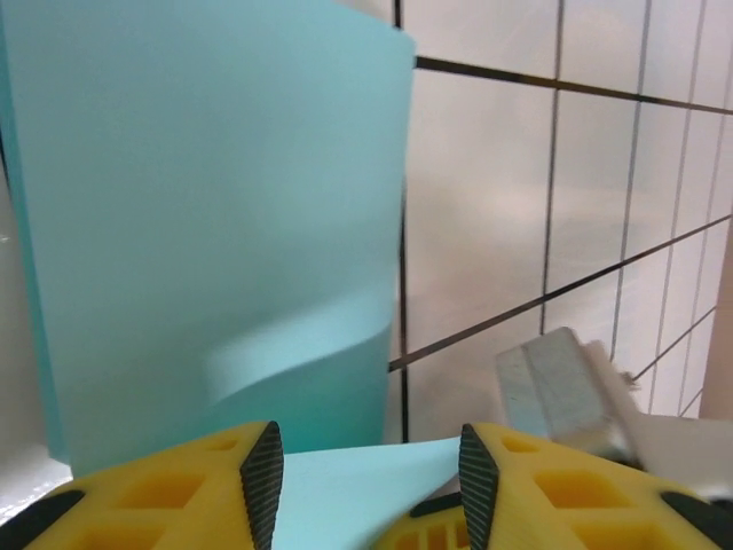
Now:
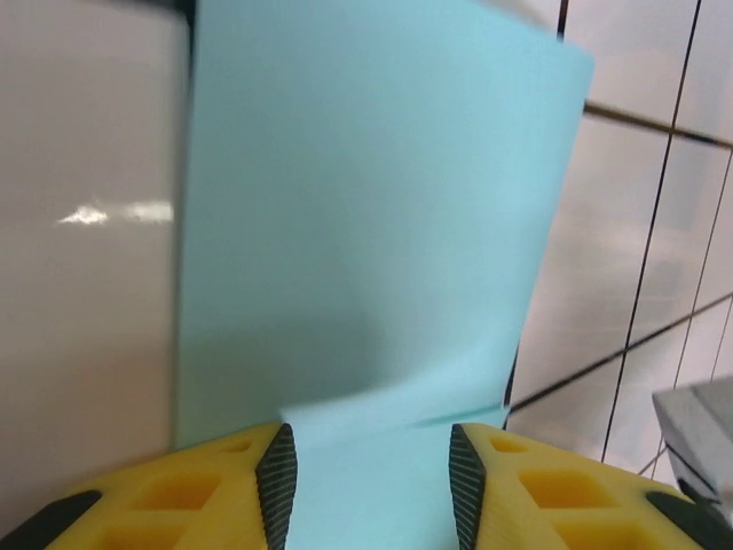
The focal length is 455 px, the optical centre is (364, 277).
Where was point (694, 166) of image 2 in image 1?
[593, 118]
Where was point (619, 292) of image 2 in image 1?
[523, 242]
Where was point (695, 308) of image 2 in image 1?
[625, 257]
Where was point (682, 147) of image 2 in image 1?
[573, 99]
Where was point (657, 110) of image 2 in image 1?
[534, 65]
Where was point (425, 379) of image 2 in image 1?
[298, 328]
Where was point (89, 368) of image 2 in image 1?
out of view
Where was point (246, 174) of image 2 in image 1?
[57, 141]
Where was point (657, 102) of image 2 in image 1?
[533, 57]
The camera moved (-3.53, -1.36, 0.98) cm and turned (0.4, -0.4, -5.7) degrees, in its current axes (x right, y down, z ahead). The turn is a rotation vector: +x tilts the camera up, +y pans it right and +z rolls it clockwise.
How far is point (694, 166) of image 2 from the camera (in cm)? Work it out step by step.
In image 1: (593, 118)
Lens distortion: small
With the camera's turn undone = (593, 118) rotated by (-0.4, 0.4, 5.7) degrees = (611, 145)
Parallax in x = 611 − 694 = -83 px
Pixels from centre = 611 − 364 = 247 px
Depth = (focal length × move right − pixels from centre × move ahead) ÷ parallax = (455 × (-3.53) − 247 × 0.98) ÷ (-83) = (-1606.15 − 242.06) ÷ (-83) = -1848.21 ÷ (-83) = 22.3 cm
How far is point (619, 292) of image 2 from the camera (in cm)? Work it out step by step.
In image 1: (523, 242)
Lens distortion: small
With the camera's turn undone = (523, 242) rotated by (-0.4, 0.4, 5.7) degrees = (529, 261)
Parallax in x = 529 − 619 = -90 px
Pixels from centre = 529 − 364 = 165 px
Depth = (focal length × move right − pixels from centre × move ahead) ÷ parallax = (455 × (-3.53) − 165 × 0.98) ÷ (-90) = (-1606.15 − 161.7) ÷ (-90) = -1767.85 ÷ (-90) = 19.6 cm
